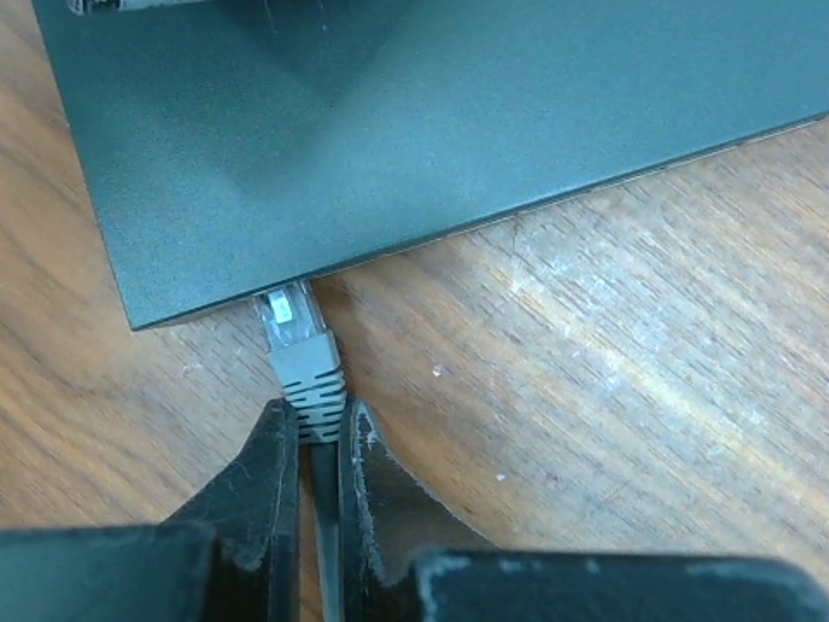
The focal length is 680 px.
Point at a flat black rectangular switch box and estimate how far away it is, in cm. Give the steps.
Pixel: (451, 97)
Endpoints: (66, 118), (817, 118)
Size in the image = 817 - 66 = 751 px
Real size ~ 13.4 cm
Distance from the camera = focal length * real size / size in the image = 680 * 13.4 / 751 = 12.1 cm
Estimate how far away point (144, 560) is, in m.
0.03
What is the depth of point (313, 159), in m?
0.12
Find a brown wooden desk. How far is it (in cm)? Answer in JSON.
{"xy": [589, 356], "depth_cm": 14.4}
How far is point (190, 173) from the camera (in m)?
0.13
